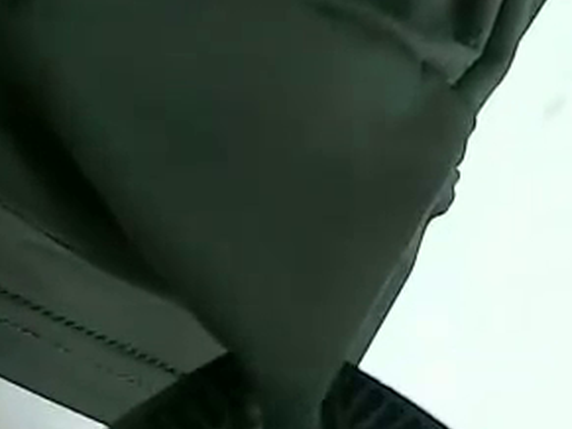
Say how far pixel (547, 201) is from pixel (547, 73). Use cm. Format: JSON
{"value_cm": 2.9}
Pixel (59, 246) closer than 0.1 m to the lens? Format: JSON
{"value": false}
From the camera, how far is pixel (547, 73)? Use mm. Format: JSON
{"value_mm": 191}
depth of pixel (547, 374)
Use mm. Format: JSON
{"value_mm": 209}
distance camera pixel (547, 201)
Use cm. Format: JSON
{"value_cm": 19.8}
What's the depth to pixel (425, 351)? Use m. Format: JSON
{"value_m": 0.207}
